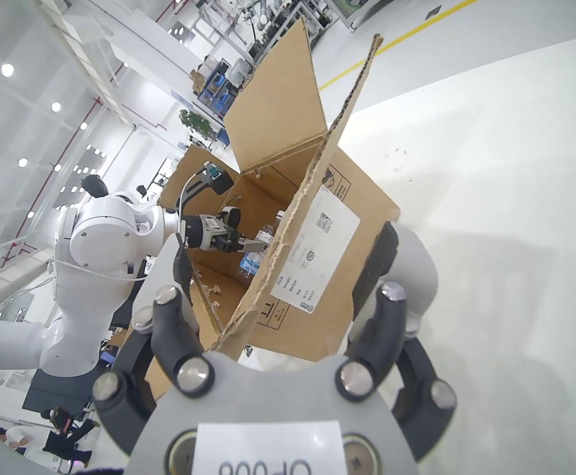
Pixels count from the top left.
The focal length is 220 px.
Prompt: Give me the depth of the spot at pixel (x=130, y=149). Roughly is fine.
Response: roughly 7.0 m

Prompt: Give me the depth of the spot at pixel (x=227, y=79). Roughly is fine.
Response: roughly 5.5 m

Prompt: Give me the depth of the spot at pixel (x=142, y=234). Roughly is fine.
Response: roughly 0.3 m

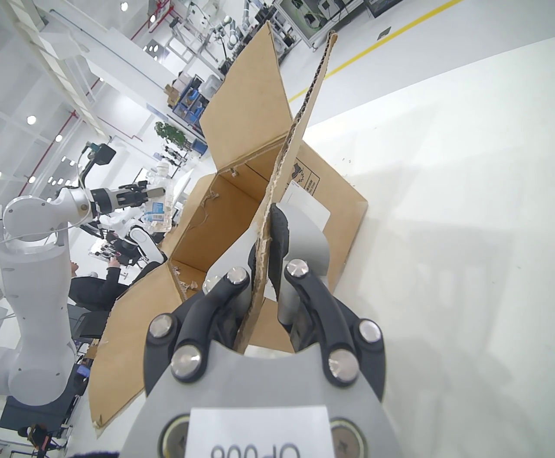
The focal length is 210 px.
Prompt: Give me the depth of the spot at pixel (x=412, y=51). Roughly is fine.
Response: roughly 1.3 m

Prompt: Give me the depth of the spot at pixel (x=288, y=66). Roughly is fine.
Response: roughly 4.1 m

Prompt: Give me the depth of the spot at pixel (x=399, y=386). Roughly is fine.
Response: roughly 0.2 m

